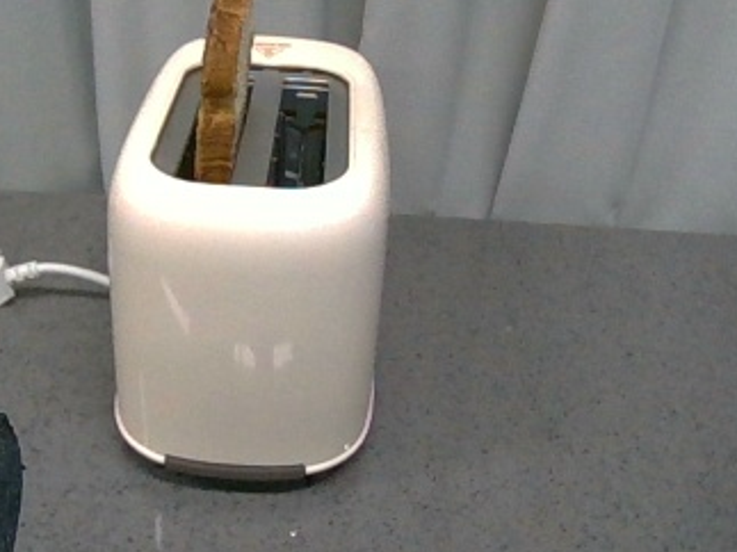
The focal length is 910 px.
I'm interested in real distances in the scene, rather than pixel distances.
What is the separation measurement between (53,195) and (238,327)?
360mm

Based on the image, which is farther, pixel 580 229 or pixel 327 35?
pixel 580 229

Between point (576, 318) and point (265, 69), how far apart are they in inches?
10.48

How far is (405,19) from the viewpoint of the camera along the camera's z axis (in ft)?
2.054

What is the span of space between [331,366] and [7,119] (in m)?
0.395

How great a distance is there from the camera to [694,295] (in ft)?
2.157

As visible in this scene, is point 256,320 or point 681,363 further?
point 681,363

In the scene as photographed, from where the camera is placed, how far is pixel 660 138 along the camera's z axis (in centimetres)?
69.7

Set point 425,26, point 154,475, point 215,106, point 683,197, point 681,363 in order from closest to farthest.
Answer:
point 215,106
point 154,475
point 681,363
point 425,26
point 683,197

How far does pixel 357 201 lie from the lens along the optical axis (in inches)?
15.54

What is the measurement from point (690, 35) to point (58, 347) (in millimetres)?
477

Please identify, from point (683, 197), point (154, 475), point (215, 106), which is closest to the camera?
point (215, 106)

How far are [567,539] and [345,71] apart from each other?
274 millimetres

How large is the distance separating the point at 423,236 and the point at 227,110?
325mm

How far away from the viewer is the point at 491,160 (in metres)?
0.706

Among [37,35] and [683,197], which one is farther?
[683,197]

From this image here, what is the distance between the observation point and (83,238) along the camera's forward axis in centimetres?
64.4

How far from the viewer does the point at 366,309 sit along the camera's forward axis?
418 millimetres

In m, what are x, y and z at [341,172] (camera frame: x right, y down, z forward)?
(-0.013, -0.046, 0.408)

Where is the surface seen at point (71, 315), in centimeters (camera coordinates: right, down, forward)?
(-18.9, 2.5, 56.7)

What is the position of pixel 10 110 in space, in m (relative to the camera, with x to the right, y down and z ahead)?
(-0.271, -0.125, 0.672)

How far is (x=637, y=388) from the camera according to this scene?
1.838 ft

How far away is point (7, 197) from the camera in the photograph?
687mm
